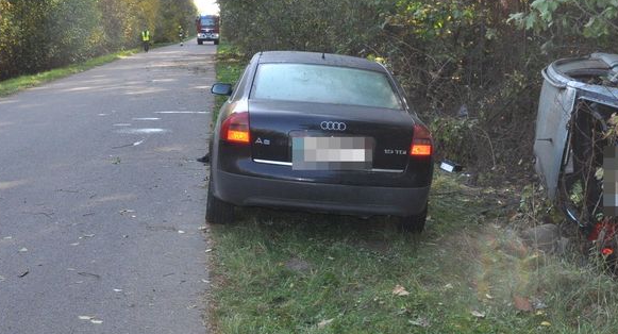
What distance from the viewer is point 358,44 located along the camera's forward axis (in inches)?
590

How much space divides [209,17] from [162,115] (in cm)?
5501

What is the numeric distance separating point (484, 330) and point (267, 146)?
228 centimetres

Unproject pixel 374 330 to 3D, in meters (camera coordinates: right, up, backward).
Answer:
(0.38, -0.95, -5.05)

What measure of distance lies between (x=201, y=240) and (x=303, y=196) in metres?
1.07

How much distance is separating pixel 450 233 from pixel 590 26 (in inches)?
81.4

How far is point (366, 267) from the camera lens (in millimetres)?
6332

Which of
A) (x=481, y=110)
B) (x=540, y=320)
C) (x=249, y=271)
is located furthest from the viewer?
(x=481, y=110)

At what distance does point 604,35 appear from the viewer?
701 centimetres

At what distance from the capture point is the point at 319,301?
5549 mm

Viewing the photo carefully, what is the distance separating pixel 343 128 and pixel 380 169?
0.43m

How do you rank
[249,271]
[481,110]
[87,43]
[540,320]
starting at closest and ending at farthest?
[540,320], [249,271], [481,110], [87,43]

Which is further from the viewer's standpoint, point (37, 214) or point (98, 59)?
point (98, 59)

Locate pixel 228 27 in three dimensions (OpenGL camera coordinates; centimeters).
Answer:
(-278, 477, -3024)

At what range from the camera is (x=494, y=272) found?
245 inches

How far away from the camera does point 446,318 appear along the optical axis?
17.3ft

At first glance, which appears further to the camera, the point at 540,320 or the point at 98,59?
the point at 98,59

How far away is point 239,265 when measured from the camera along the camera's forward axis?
630cm

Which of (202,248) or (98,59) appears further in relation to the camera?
(98,59)

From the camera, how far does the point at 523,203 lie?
23.8 feet

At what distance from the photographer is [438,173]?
407 inches

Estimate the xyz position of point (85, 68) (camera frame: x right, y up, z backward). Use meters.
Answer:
(-9.24, 4.06, -36.12)

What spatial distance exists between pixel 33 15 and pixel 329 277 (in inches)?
1194
